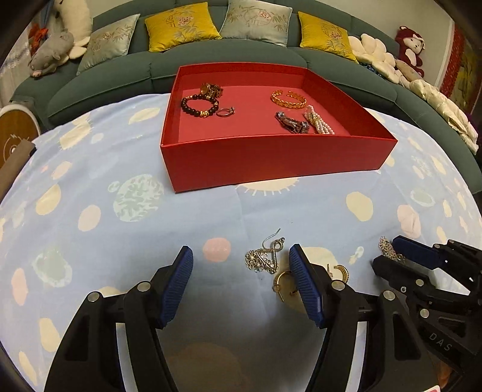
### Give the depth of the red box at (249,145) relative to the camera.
Around 12.4 centimetres.

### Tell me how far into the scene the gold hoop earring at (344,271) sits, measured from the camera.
Around 11.9 centimetres.

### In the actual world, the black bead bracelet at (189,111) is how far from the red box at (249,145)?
They're about 14.6 centimetres apart.

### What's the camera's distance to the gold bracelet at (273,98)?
The depth is 25.7 centimetres.

